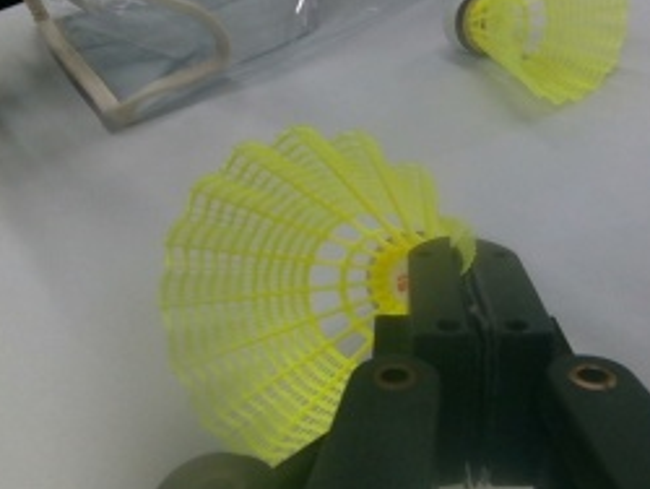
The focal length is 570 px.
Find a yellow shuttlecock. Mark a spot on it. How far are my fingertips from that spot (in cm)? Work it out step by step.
Where the fingertips would meet: pixel (452, 292), depth ≈ 11.2 cm
Yellow shuttlecock: pixel (302, 224), depth ≈ 15.7 cm
Forward = object depth - fingertip depth = 15.7 - 11.2 = 4.5 cm
Right of the fingertips ≈ -3.8 cm
Down from the fingertips ≈ -1.5 cm
Distance = √(forward² + right² + down²) = √(4.5² + (-3.8)² + (-1.5)²) = 6.1 cm
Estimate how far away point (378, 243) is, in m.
0.163
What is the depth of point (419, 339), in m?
0.081
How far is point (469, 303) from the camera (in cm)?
9.2
